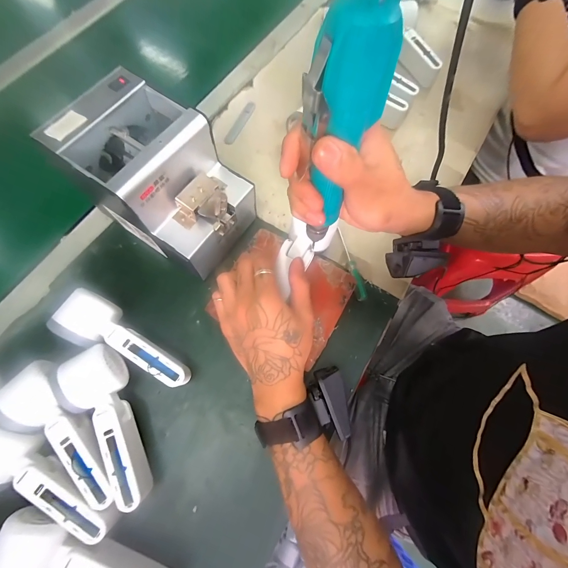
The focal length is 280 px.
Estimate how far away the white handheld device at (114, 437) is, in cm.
29.7
